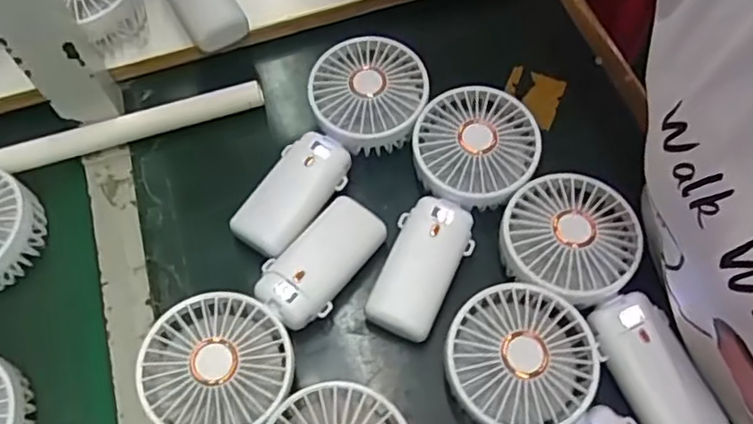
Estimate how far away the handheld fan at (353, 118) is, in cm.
45.4
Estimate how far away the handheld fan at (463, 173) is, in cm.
42.9
